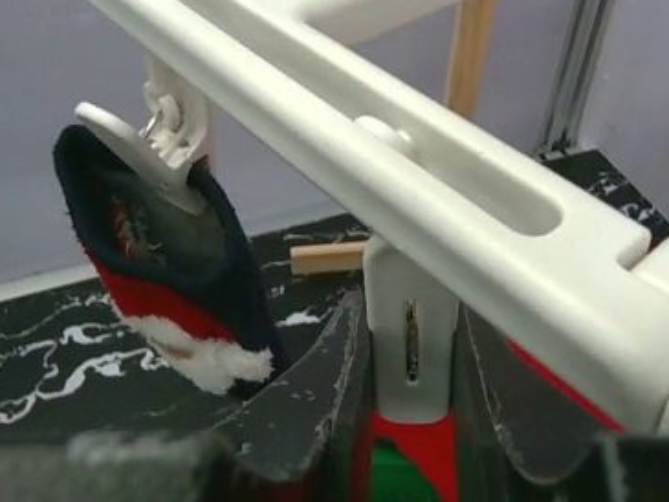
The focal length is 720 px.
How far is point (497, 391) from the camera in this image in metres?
0.091

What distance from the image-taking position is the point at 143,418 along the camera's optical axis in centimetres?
57.3

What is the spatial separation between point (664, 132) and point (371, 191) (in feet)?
2.262

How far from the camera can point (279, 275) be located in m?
0.671

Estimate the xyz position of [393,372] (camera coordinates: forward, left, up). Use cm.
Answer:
(12.0, -1.0, -2.0)

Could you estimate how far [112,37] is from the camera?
1.917ft

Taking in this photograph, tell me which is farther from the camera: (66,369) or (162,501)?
(66,369)

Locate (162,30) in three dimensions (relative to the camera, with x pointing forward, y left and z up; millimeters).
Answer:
(127, 29, 38)

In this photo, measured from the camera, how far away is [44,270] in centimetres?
69.5

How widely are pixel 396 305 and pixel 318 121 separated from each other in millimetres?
31

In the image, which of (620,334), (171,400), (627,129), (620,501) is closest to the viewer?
(620,501)

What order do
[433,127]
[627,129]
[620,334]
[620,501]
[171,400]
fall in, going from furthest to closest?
[627,129], [171,400], [433,127], [620,334], [620,501]

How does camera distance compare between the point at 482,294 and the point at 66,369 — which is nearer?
the point at 482,294

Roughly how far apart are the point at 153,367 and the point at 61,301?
0.114 meters

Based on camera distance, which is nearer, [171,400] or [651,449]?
[651,449]

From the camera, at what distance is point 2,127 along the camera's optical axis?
61.2cm

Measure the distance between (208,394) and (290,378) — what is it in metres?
0.501

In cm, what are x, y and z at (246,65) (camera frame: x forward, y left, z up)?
(11.6, 1.4, 3.0)

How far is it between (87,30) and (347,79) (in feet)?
1.702

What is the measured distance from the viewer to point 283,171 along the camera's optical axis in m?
0.715

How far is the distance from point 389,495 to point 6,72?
428 mm

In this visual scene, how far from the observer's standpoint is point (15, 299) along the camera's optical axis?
654 millimetres

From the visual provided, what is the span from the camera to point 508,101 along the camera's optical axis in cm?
78.9
